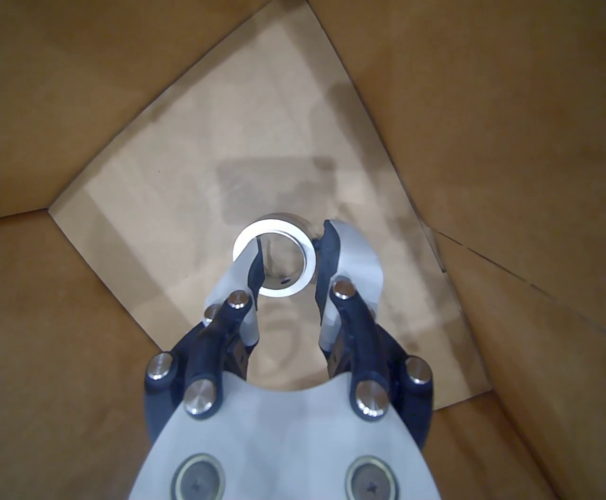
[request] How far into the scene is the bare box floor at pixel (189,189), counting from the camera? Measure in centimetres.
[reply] 13.8 centimeters
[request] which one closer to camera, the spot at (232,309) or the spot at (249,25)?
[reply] The spot at (232,309)
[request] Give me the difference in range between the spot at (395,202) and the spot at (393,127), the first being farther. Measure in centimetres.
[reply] 3.3 centimeters
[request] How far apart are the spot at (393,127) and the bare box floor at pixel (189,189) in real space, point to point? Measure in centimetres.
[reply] 11.7 centimeters
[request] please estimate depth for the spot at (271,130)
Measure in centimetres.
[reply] 12.2 centimeters
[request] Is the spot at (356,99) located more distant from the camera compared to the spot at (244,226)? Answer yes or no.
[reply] No
